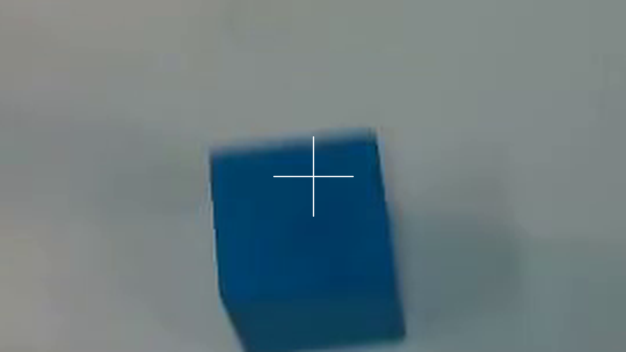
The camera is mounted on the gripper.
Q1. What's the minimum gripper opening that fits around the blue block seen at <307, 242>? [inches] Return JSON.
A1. {"result_in": 1.9}

